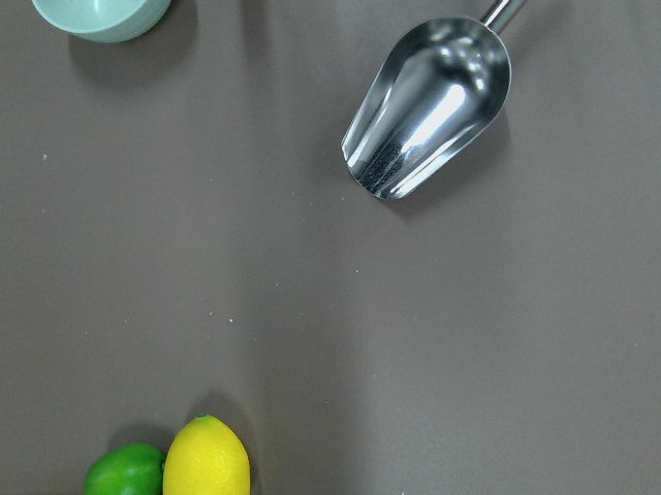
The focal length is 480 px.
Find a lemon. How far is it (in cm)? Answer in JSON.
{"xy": [208, 458], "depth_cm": 35.9}
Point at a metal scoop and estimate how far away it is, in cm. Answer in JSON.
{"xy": [439, 88], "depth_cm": 38.2}
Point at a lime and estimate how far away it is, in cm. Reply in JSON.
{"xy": [129, 469], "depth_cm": 37.8}
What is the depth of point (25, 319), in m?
0.454
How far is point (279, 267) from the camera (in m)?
0.417
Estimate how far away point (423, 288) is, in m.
0.395
